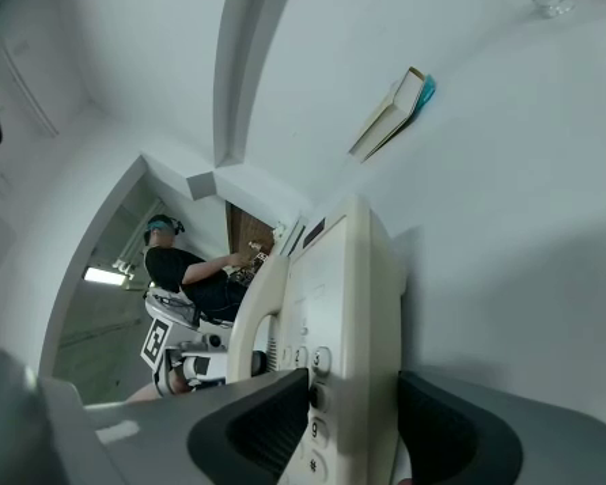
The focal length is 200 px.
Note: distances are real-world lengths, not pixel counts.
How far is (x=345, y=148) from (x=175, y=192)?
2.623 m

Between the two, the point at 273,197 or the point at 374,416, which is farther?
the point at 273,197

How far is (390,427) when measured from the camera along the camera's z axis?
6.6 cm

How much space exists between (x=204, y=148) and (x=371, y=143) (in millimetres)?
1402

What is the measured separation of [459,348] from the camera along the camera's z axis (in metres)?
0.078

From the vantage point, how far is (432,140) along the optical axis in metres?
0.237

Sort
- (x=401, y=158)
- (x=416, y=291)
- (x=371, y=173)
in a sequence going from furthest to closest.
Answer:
(x=371, y=173)
(x=401, y=158)
(x=416, y=291)

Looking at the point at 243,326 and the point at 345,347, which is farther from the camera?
the point at 243,326

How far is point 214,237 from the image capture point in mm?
3524

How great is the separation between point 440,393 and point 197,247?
5622 mm

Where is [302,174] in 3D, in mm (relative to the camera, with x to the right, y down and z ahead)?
(-13, -462, 1413)

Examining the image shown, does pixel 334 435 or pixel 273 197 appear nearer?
pixel 334 435

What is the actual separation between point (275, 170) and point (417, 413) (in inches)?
63.58

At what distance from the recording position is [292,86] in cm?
89.8

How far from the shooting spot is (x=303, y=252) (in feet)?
0.455

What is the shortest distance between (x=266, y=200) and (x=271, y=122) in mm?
582

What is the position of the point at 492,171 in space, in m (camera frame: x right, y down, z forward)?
(0.140, -0.062, 0.115)

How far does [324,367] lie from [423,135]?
0.348 m

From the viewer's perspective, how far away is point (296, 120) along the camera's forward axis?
1.059 metres

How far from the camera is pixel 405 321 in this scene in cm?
12.8

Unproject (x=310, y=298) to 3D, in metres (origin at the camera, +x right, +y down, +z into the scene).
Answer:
(0.004, 0.031, 0.112)

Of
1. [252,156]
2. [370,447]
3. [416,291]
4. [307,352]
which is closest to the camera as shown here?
[370,447]

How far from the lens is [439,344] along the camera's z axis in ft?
0.300
